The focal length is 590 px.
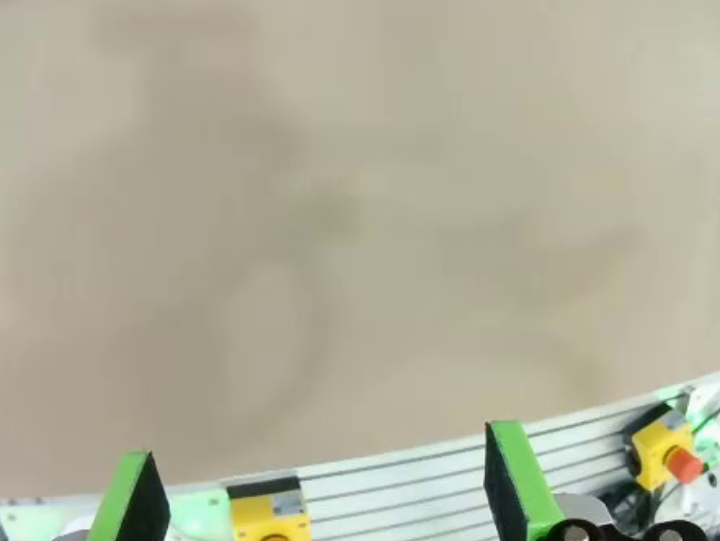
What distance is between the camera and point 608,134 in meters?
0.383

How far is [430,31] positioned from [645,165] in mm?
194

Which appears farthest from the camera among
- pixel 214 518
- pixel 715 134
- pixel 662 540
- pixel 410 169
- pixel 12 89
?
pixel 214 518

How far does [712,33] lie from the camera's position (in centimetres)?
38.4

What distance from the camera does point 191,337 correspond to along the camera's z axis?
348 millimetres

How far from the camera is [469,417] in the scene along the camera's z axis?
425 mm

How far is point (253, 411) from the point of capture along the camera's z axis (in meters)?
0.375

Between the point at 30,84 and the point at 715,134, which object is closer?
the point at 30,84

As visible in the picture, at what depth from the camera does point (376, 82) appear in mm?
330

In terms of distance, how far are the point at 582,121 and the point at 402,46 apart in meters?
0.137

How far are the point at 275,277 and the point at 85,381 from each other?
0.448 feet

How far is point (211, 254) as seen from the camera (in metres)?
0.335

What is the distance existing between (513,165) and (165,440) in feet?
0.947

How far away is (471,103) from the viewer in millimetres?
350

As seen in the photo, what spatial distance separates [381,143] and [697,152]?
26.6cm

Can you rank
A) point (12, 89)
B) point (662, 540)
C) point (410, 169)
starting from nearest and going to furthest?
1. point (662, 540)
2. point (12, 89)
3. point (410, 169)

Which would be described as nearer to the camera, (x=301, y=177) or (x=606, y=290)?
(x=301, y=177)

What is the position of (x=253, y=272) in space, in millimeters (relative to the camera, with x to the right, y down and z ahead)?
(-62, 1, 346)

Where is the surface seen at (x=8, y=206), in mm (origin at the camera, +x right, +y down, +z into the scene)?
(-197, -37, 293)

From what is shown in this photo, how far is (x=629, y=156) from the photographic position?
1.292 ft

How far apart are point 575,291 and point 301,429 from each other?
219 mm

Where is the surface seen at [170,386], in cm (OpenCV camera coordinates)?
(-11.8, 7.3, 35.4)

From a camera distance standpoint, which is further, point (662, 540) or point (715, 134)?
point (715, 134)
